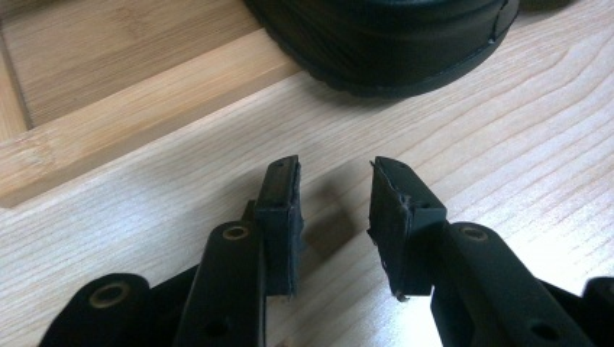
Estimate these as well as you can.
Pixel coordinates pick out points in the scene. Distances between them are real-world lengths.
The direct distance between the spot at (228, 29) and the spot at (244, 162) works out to 6 centimetres.
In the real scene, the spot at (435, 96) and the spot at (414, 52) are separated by 5 centimetres, point to point.
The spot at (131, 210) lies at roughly 12 centimetres from the camera.
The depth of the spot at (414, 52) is 9 centimetres.
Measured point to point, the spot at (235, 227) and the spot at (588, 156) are 14 centimetres apart.
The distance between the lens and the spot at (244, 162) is 13 centimetres.
